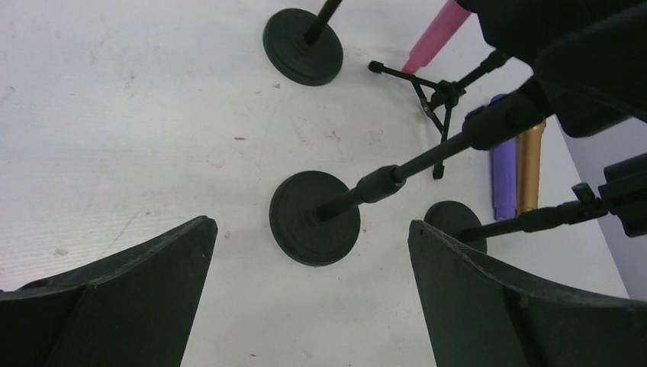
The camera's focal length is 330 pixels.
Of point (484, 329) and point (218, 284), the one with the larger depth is point (218, 284).
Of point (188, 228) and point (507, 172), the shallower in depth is point (188, 228).
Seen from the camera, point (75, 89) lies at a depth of 31.2 cm.
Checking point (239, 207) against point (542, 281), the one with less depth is point (542, 281).
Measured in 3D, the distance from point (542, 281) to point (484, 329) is 1.9 cm.
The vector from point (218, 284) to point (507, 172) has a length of 47.4 cm.
